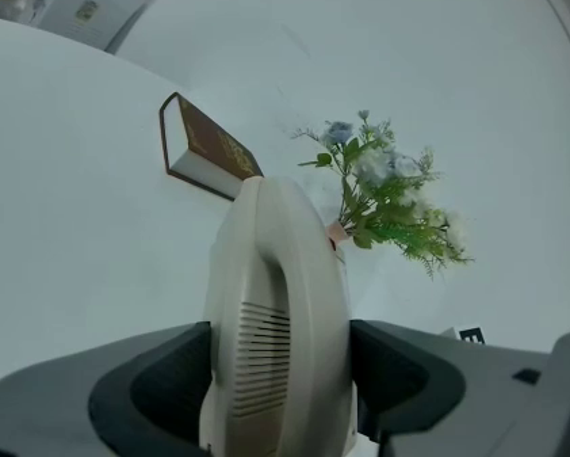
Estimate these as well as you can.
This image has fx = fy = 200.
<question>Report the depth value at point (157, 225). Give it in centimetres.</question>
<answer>That's 18.2 centimetres.</answer>
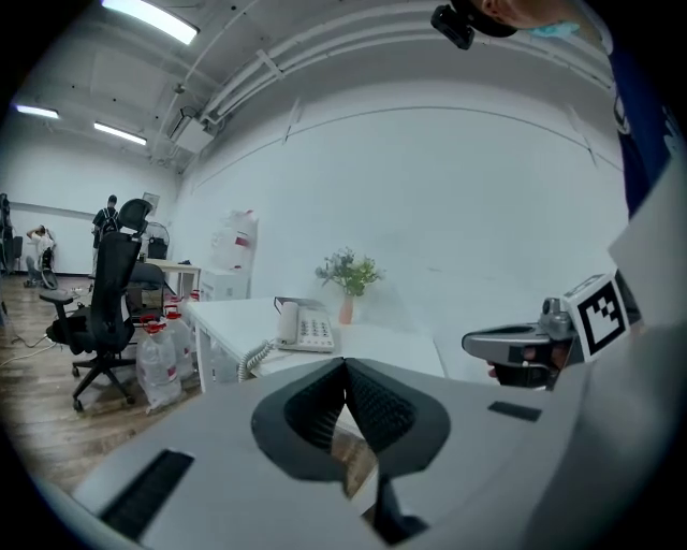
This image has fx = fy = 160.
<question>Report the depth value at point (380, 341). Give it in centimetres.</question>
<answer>That's 55.8 centimetres.</answer>
